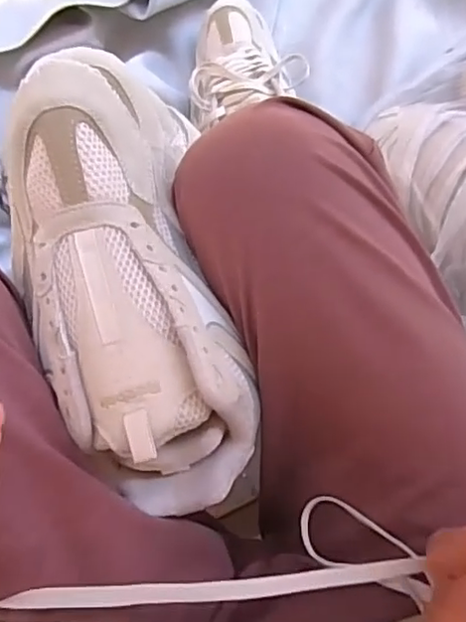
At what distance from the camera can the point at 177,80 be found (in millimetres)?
776

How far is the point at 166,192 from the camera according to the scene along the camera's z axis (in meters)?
0.339

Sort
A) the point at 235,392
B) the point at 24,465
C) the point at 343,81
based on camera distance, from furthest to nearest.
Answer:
the point at 343,81 → the point at 235,392 → the point at 24,465

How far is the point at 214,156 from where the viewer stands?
32.1 cm

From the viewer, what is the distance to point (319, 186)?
0.976ft

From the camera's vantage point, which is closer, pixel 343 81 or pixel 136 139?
pixel 136 139

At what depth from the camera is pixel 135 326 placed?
0.965 feet

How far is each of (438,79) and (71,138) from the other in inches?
22.51

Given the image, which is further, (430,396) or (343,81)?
(343,81)

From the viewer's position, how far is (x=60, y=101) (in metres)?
0.297

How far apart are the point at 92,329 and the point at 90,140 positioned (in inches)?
3.70

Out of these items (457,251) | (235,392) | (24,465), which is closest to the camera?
(24,465)

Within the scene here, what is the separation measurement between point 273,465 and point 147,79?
1.683 ft

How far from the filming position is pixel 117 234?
0.997ft

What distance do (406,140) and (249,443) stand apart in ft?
1.453

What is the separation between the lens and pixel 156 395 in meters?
0.289

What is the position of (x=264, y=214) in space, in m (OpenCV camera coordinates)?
(0.015, -0.047, 0.300)

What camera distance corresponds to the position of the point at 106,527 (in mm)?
303

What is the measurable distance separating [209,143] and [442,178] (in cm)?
38.2

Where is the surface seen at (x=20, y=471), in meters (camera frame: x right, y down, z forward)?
(-0.098, 0.074, 0.285)

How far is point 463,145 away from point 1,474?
54.0 centimetres

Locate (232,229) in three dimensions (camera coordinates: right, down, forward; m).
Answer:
(-0.001, -0.041, 0.308)

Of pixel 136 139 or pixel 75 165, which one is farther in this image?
pixel 136 139
